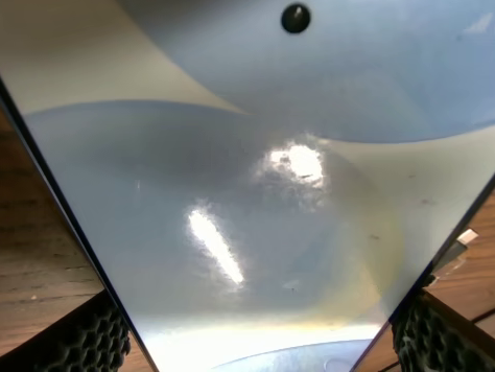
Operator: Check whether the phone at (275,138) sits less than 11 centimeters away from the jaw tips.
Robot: Yep.
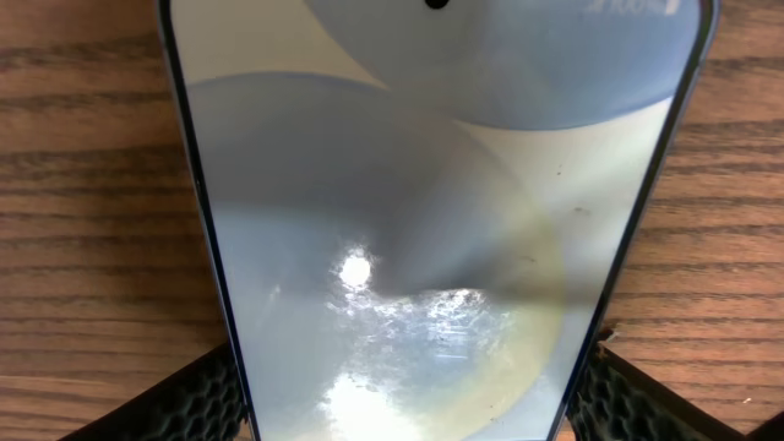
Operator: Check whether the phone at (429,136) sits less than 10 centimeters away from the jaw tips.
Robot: Yep.
